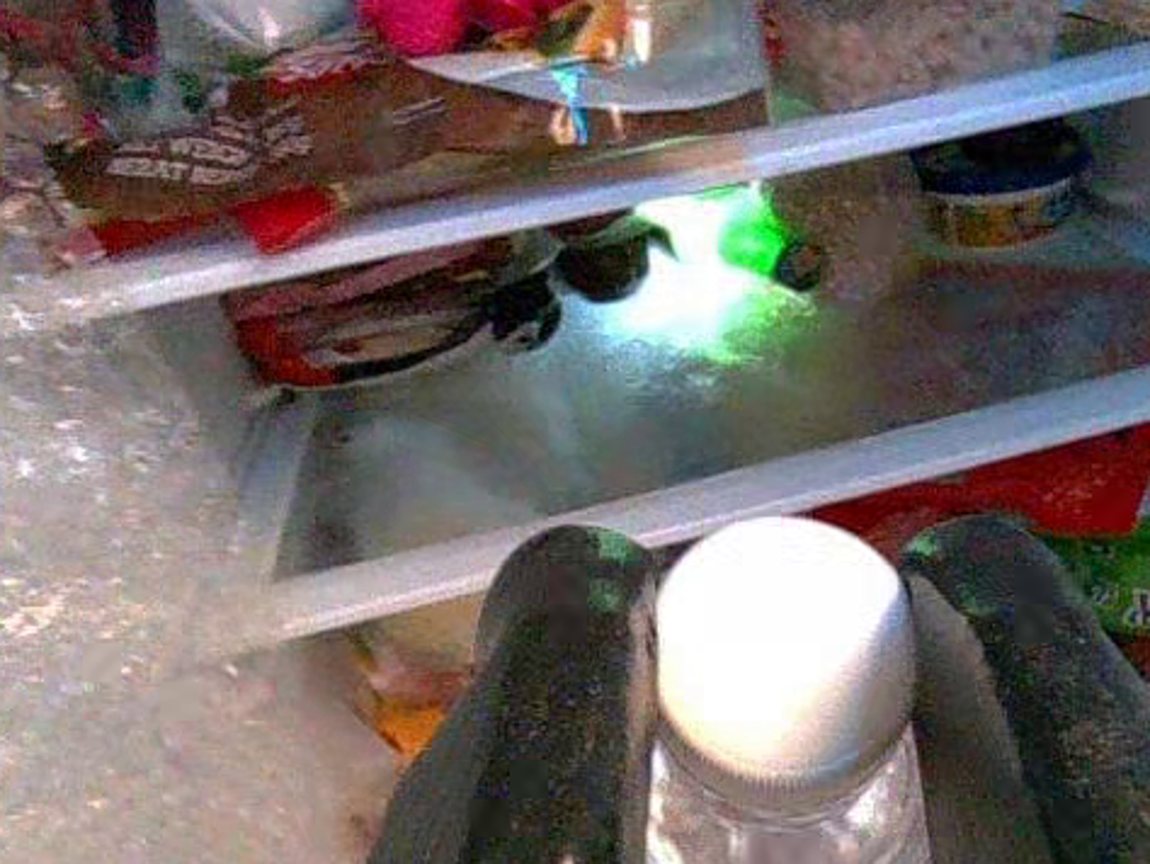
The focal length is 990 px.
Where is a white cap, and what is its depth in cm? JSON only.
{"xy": [782, 617], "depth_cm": 9.0}
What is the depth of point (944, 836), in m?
0.084
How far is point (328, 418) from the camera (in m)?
0.589
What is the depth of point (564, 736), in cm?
6.4
